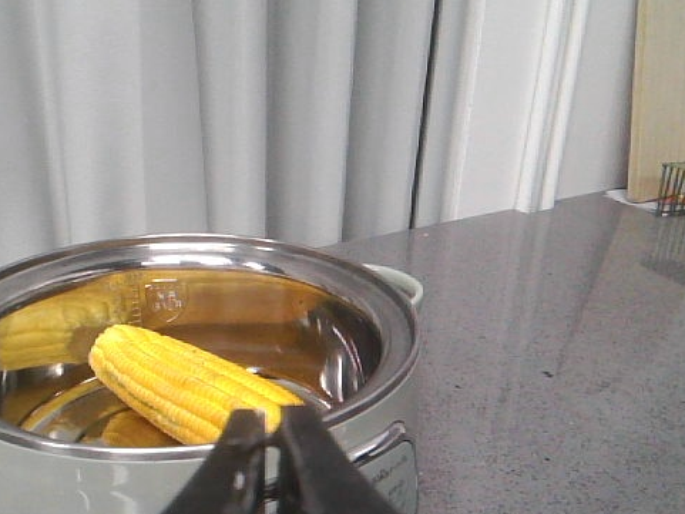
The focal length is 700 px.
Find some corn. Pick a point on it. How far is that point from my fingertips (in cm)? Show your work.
Where the fingertips would meet: at (267, 489), depth ≈ 11.6 cm
Corn: at (181, 386), depth ≈ 37.7 cm
Forward = object depth - fingertip depth = 37.7 - 11.6 = 26.1 cm
Right of the fingertips ≈ -4.7 cm
Down from the fingertips ≈ 1.9 cm
Distance = sqrt(forward^2 + right^2 + down^2) = sqrt(26.1^2 + (-4.7)^2 + 1.9^2) = 26.6 cm
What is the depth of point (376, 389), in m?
0.30
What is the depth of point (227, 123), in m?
0.73
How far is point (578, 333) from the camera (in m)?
0.65
